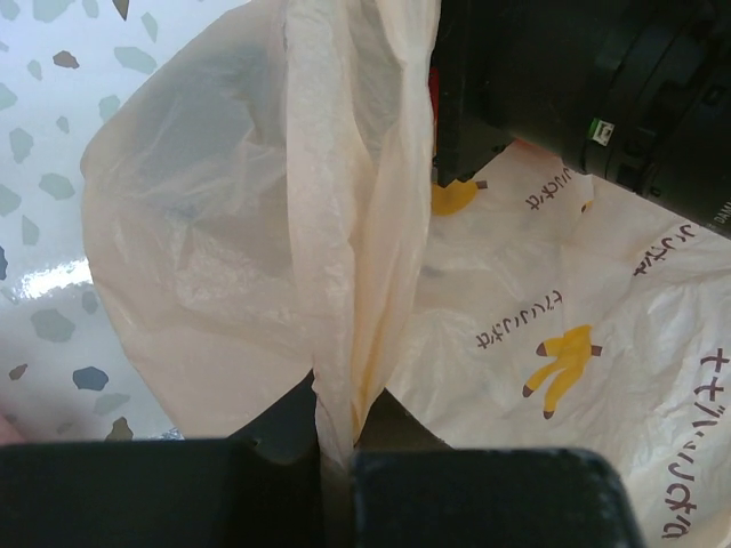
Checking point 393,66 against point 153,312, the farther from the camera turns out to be point 153,312.
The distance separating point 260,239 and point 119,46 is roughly 12cm.
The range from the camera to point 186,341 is 22cm.
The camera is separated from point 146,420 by 22cm.
